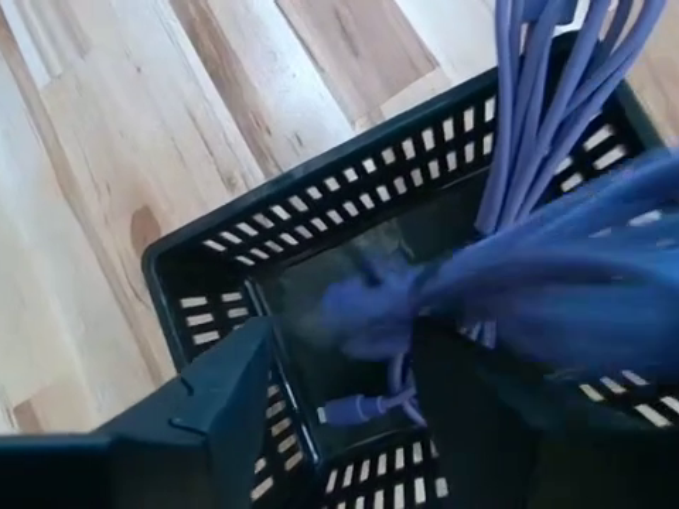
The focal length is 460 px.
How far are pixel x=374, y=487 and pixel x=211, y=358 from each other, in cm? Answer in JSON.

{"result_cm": 10.9}

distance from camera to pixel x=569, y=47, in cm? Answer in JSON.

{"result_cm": 12.6}

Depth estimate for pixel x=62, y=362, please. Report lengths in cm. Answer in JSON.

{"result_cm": 22.2}

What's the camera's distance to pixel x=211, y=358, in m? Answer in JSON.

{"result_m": 0.079}

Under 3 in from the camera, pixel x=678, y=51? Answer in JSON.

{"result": false}

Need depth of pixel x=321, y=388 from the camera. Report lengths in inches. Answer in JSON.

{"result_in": 7.5}

